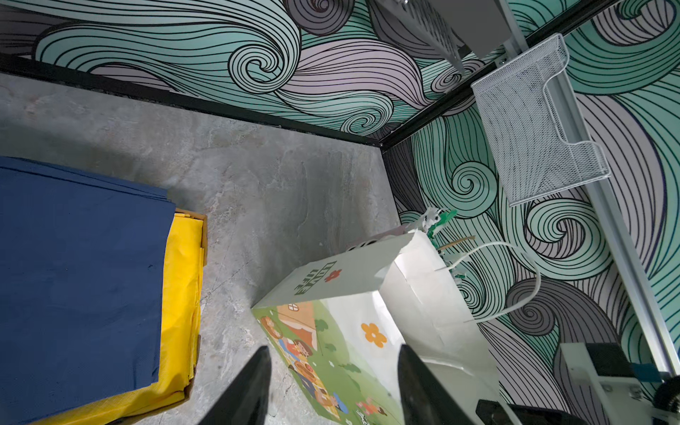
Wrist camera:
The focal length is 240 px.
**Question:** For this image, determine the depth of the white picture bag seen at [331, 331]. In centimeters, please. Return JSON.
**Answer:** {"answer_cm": 25.6}

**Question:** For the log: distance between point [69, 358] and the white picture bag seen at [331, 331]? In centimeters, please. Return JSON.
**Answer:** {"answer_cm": 25.3}

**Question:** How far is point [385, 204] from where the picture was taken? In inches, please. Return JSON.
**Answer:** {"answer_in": 27.7}

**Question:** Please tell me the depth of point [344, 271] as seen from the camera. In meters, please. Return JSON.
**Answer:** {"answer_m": 0.273}

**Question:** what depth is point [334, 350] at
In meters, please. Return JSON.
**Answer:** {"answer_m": 0.268}

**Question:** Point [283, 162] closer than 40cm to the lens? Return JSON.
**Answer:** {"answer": false}

